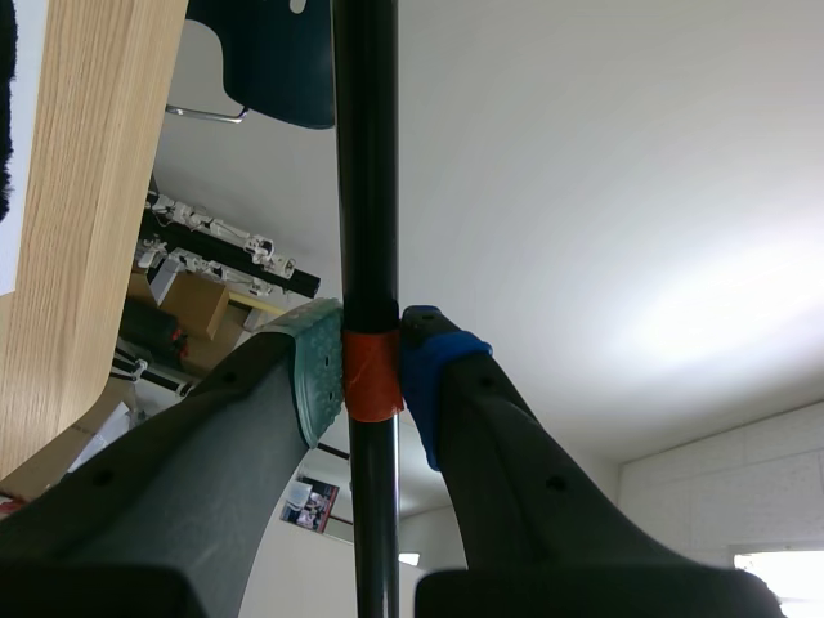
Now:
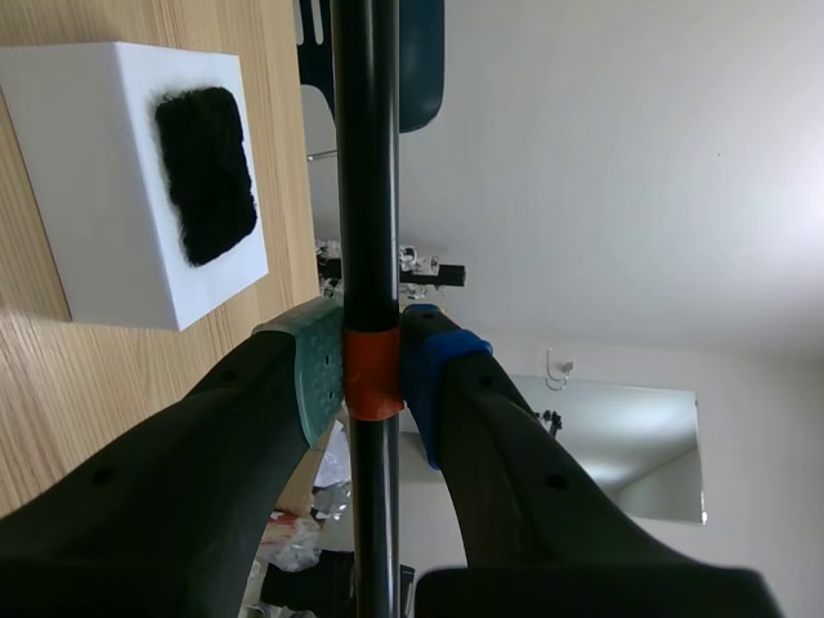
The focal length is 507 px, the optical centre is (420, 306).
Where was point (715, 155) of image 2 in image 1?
[581, 256]
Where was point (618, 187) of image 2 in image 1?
[491, 254]
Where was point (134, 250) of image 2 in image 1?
out of view
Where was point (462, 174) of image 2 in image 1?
hidden
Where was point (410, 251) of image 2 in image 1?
[266, 245]
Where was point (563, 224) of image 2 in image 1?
[429, 270]
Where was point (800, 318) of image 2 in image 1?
[599, 414]
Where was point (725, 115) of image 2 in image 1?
[601, 225]
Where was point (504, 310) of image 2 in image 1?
hidden
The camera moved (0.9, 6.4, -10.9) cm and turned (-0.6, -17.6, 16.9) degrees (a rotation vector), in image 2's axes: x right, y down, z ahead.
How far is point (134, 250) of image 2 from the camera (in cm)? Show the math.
Match in image 1: out of view, so can't triangulate
Depth by eye ~ 28.1 cm
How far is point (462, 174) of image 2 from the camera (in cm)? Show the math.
Match in image 1: hidden, so can't triangulate
Depth by eye ~ 166.6 cm
